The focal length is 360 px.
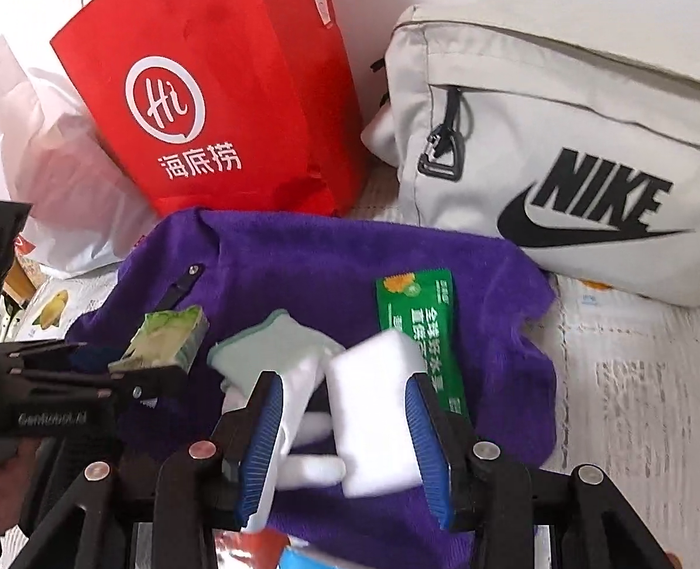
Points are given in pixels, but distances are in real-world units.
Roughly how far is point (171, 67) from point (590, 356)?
356 mm

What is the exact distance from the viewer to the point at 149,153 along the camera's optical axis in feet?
0.94

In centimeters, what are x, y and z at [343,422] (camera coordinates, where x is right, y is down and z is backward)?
(-0.3, 7.0, -17.4)

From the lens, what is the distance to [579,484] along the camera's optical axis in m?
0.06

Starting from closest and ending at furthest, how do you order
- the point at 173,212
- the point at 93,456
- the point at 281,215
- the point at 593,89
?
the point at 593,89 < the point at 93,456 < the point at 281,215 < the point at 173,212

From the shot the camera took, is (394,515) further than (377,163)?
No

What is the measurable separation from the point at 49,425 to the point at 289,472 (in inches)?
4.51

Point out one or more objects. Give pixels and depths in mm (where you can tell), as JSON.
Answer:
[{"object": "shiny green foil packet", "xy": [425, 325], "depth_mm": 228}, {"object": "light grey nylon Nike pouch", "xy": [583, 150], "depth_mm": 171}, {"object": "blocky white foam sponge", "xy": [378, 419], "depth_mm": 163}, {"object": "crinkly translucent plastic bag", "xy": [27, 150]}, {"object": "glossy fruit-print tablecloth", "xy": [676, 407]}]

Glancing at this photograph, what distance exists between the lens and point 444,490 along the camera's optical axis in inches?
2.78

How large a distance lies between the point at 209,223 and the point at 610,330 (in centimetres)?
34.9

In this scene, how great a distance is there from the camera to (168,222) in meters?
0.34

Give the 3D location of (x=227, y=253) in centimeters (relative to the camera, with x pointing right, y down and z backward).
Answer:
(-11.5, -2.9, -32.4)

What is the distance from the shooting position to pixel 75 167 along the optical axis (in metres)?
0.29

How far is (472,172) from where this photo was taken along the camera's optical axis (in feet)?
0.71

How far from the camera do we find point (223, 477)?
2.80 inches

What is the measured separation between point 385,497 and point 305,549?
6.1 centimetres

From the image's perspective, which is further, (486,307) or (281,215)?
(281,215)

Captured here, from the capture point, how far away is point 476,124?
20.4cm
